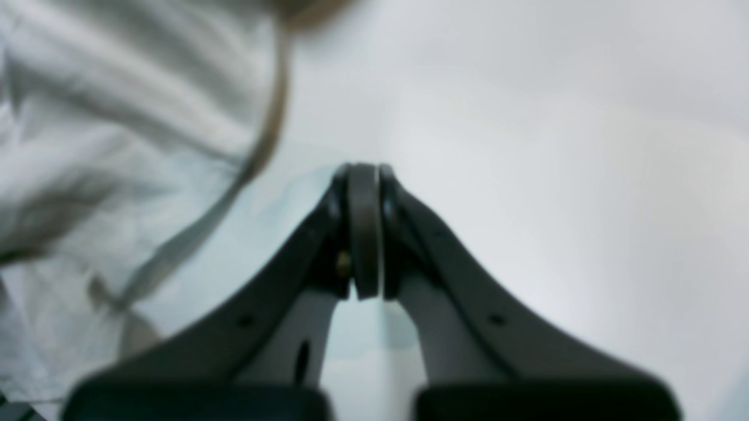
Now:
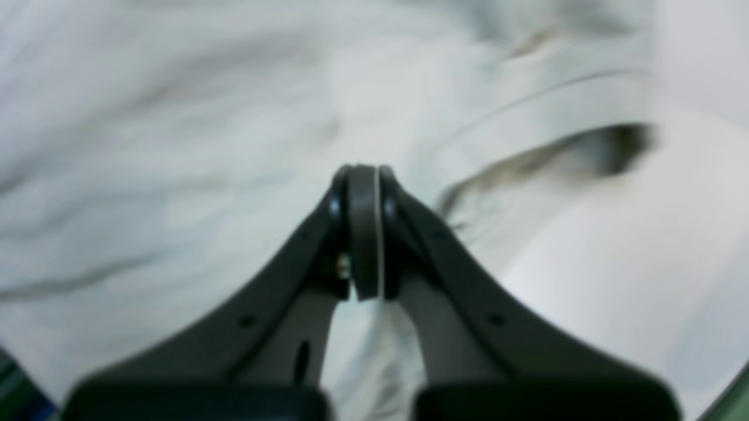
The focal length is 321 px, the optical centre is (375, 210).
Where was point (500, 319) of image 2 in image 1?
on the gripper
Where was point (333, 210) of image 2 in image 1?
on the gripper
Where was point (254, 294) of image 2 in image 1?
on the gripper
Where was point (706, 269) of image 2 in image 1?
out of view
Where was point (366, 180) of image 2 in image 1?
on the gripper
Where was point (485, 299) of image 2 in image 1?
on the gripper
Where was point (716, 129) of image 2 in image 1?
out of view
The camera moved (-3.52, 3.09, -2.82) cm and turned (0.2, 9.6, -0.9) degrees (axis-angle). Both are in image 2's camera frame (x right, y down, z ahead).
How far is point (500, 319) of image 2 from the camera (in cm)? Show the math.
Match in image 1: it moves with the camera, so can't triangulate
Estimated depth: about 5.8 cm
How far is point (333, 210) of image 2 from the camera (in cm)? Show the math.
Match in image 1: it moves with the camera, so can't triangulate
Estimated depth: about 9.4 cm
